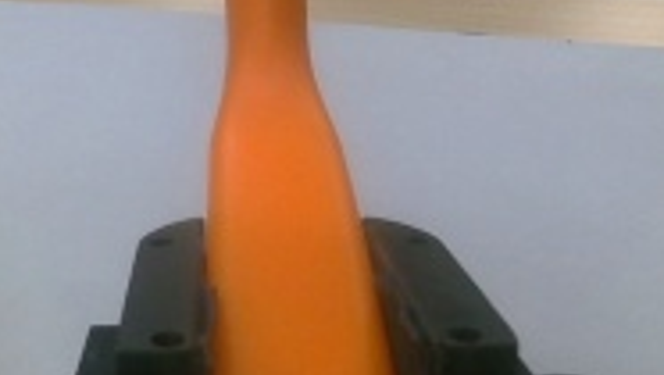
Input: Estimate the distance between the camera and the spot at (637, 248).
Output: 9.6 inches
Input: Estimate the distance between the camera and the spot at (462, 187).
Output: 10.7 inches
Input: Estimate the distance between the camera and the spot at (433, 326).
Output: 3.3 inches
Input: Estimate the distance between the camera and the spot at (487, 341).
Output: 3.1 inches
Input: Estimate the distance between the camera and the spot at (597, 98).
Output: 12.4 inches
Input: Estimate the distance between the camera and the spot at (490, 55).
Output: 13.7 inches
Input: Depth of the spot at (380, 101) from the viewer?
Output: 12.6 inches
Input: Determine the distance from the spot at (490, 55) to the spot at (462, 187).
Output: 3.8 inches
